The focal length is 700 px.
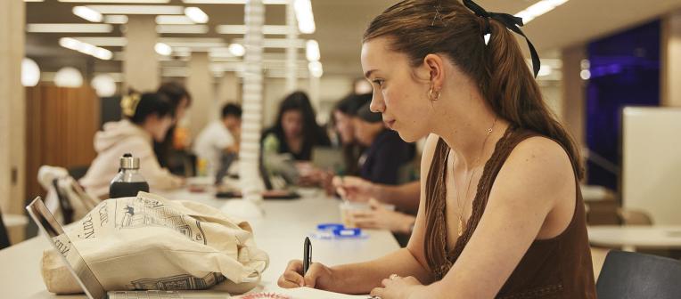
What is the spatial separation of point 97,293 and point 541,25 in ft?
6.31

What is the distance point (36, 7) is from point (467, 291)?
10427mm

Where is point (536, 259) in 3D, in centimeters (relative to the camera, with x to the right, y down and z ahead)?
(38, 21, 135)

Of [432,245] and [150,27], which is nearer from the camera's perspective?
[432,245]

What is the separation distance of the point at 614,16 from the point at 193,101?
9.55 m

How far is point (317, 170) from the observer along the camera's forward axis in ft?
16.9

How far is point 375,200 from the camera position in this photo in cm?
289

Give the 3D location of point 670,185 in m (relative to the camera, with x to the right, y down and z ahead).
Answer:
(2.96, 0.32, 6.29)

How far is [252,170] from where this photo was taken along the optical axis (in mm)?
3193

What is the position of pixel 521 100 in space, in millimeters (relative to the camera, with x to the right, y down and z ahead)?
(369, -101, 1438)

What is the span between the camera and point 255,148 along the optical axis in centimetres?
323

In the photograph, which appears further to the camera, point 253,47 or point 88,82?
point 88,82

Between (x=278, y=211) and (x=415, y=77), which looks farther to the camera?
(x=278, y=211)

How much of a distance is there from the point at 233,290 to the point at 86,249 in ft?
1.01

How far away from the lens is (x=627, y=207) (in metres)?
6.02

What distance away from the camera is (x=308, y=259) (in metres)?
1.53

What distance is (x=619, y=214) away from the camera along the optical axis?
18.3 ft

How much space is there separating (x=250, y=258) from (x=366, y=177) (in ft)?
7.13

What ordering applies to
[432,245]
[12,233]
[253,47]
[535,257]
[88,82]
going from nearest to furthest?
[535,257]
[432,245]
[253,47]
[12,233]
[88,82]

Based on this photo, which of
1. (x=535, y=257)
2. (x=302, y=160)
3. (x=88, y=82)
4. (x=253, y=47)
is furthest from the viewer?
(x=88, y=82)

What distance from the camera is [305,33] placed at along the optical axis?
11531 millimetres

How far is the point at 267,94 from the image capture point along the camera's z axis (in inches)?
1079

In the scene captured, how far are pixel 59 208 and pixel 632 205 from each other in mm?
4691
